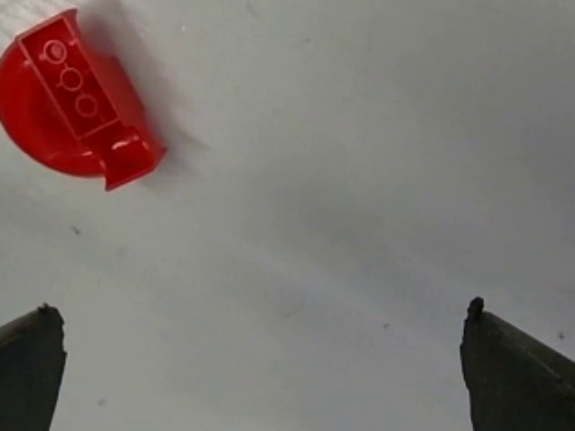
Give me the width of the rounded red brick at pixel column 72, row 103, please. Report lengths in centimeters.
About 3.9 cm, judging by the image.

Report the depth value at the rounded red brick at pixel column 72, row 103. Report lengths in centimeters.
19.8 cm or so.

